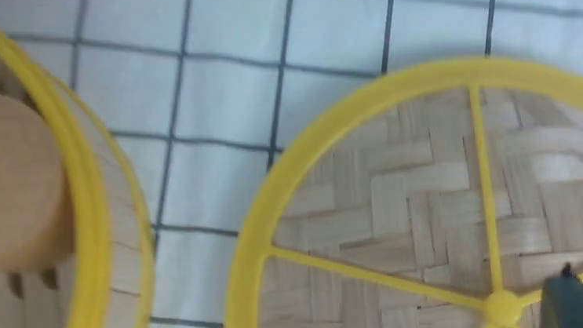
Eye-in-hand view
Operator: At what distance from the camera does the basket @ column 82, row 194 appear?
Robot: 28.2 centimeters
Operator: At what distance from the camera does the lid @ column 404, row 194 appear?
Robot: 30.4 centimeters
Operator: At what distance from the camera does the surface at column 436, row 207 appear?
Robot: 29.9 centimeters
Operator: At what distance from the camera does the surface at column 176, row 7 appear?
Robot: 36.9 centimeters
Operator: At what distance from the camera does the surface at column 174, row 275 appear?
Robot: 34.1 centimeters
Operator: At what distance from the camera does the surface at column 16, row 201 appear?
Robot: 28.3 centimeters
